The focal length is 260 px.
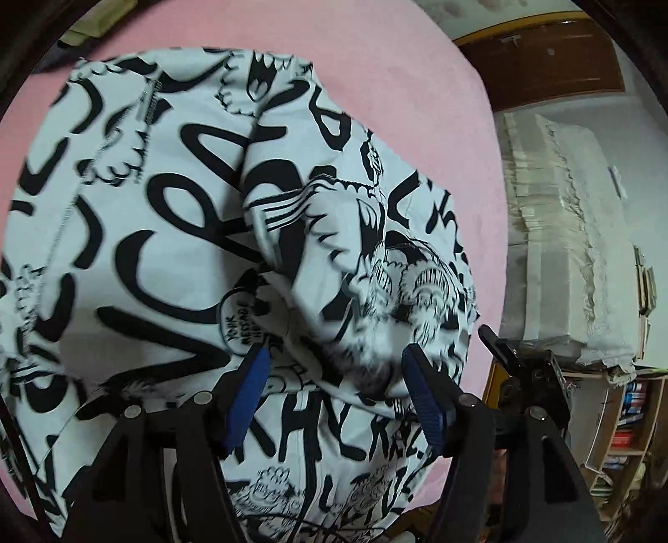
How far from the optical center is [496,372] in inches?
46.88

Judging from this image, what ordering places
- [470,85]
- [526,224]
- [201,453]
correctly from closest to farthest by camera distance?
[201,453]
[470,85]
[526,224]

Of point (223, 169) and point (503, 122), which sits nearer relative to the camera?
point (223, 169)

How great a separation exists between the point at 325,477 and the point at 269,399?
0.393 feet

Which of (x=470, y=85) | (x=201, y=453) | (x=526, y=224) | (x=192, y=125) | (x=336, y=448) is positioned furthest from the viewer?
(x=526, y=224)

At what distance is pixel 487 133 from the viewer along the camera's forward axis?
2.174 ft

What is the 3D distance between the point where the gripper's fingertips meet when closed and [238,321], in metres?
0.095

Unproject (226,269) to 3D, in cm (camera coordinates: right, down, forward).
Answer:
(-8.2, -1.0, 18.8)

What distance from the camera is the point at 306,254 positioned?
17.4cm

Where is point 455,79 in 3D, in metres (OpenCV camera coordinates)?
(0.390, -0.647, 0.565)

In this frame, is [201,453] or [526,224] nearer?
[201,453]

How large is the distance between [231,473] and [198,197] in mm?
231

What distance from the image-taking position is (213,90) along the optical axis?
6.78 inches

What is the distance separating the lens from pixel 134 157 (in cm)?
13.3

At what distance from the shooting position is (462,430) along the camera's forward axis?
0.066 metres

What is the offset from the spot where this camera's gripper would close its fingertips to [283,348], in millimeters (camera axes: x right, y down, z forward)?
(-43, 22, 86)

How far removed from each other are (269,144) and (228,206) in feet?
0.203

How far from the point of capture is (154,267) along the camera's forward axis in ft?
0.487

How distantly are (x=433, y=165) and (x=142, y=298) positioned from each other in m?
0.442

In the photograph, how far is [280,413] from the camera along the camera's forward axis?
8.29 inches

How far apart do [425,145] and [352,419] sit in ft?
1.392

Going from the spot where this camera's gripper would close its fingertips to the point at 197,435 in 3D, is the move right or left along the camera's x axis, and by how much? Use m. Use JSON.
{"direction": "left", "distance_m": 0.040}

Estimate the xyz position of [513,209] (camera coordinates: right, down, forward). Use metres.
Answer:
(0.963, -0.390, 1.095)

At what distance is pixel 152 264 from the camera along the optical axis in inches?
5.79

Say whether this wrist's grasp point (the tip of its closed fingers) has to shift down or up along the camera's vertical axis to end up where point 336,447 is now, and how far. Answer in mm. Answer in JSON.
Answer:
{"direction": "down", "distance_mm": 147}

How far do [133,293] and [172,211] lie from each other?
6.6 centimetres

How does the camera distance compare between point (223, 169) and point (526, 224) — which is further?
point (526, 224)
